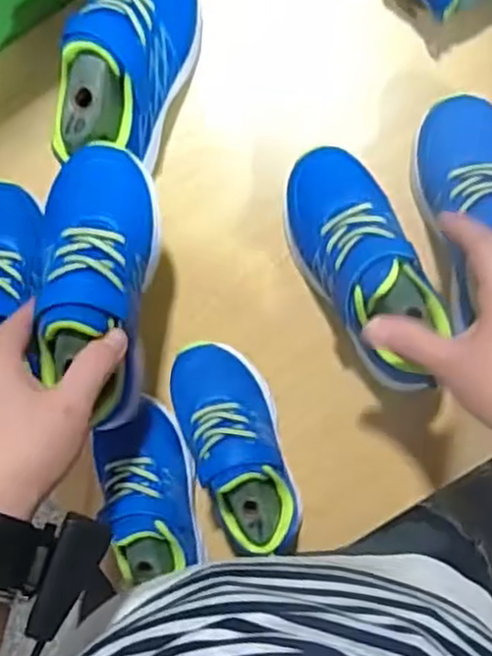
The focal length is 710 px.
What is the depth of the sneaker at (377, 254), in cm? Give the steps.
Edge pixels: (302, 157), (427, 389)
Physical span across the line of sight ~ 18.8 cm
Apparent span = sqrt((427 - 302)**2 + (389 - 157)**2) = 264 px
Depth = focal length * physical span / apparent span = 710 * 18.8 / 264 = 50.6 cm
